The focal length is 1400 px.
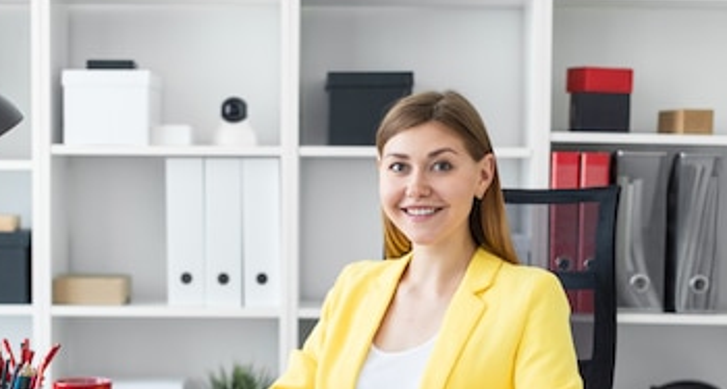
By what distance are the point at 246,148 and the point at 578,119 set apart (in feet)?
2.85

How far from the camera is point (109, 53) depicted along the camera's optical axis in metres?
3.87

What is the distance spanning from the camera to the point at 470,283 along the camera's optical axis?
7.82 ft

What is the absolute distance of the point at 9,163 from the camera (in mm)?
3558

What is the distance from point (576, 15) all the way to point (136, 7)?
47.7 inches

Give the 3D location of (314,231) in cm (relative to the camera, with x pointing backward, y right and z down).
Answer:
(-391, -14, 10)

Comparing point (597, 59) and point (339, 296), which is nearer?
point (339, 296)

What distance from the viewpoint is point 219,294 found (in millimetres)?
3630

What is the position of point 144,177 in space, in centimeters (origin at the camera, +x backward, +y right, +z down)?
(-388, -61, -5)

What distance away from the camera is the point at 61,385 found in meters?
2.26

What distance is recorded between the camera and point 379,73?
3.67m

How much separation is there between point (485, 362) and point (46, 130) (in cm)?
167

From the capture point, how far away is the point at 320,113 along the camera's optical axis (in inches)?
152

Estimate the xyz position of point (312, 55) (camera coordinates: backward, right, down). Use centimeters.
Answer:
(-387, -14, -38)

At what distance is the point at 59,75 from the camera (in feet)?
12.2

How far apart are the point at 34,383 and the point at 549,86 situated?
71.6 inches

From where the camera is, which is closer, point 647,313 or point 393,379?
point 393,379

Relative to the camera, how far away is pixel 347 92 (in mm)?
3678

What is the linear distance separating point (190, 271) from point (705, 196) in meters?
1.34

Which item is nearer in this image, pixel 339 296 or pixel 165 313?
pixel 339 296

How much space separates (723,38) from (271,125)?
1.26m
